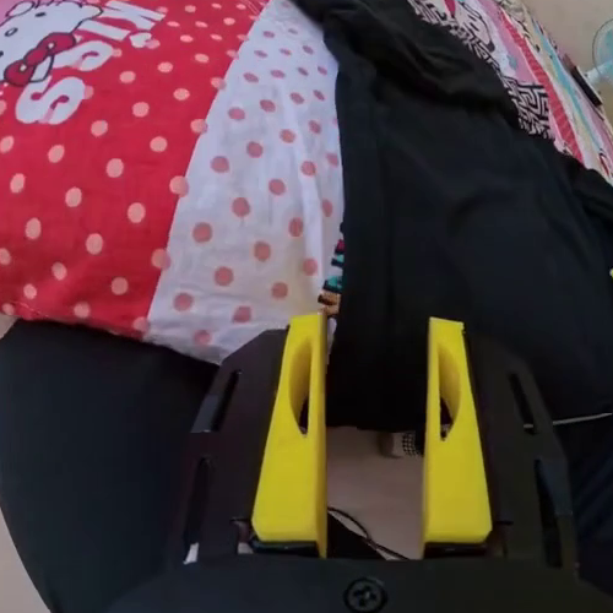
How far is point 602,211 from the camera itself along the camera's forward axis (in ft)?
1.57

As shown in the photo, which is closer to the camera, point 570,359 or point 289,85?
point 289,85

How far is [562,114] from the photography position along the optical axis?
66.0 centimetres

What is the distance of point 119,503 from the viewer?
13.9 cm

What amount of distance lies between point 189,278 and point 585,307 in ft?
1.38

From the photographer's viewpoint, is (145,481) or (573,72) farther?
(573,72)

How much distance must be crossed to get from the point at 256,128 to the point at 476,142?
0.745 ft

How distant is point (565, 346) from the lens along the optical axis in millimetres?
289

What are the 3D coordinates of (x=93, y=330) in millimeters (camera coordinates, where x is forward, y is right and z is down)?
(181, -122, 11)

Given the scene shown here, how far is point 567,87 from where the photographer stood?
0.92 m

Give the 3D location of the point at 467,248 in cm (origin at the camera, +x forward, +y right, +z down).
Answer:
(24.3, 12.2, -4.7)

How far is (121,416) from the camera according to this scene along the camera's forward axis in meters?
0.16

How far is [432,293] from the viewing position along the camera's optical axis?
22.0 centimetres

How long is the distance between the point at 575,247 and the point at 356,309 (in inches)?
13.89

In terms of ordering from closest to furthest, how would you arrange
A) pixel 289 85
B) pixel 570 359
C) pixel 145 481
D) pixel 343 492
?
pixel 145 481
pixel 289 85
pixel 570 359
pixel 343 492

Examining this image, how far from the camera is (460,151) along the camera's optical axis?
27.6 centimetres

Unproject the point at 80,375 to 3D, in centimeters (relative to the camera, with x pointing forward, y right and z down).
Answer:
(16.5, -12.3, 3.4)

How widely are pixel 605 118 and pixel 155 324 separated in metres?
2.15

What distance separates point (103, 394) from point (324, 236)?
0.15 m

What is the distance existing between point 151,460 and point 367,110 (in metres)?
0.25

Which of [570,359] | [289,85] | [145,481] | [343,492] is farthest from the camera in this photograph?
[343,492]

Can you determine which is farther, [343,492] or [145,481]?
[343,492]

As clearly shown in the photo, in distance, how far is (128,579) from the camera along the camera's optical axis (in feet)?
0.40
